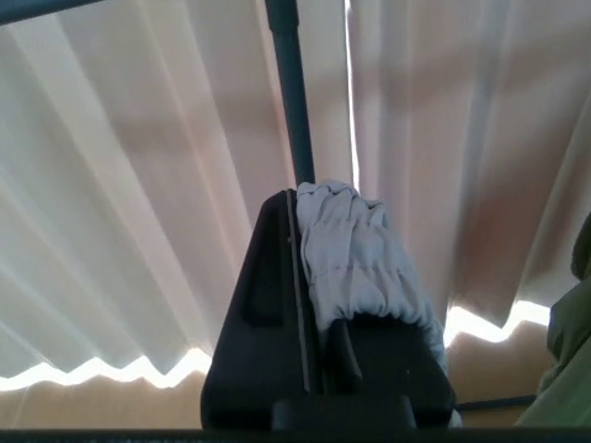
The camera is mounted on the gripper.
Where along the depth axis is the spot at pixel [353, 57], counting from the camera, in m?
0.596 m
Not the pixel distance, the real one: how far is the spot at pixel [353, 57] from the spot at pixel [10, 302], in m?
0.986 m
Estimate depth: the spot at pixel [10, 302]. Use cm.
96.7 cm
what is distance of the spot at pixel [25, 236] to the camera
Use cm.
80.5 cm
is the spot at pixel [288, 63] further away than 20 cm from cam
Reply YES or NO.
YES
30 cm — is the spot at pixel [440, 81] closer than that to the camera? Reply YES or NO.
NO
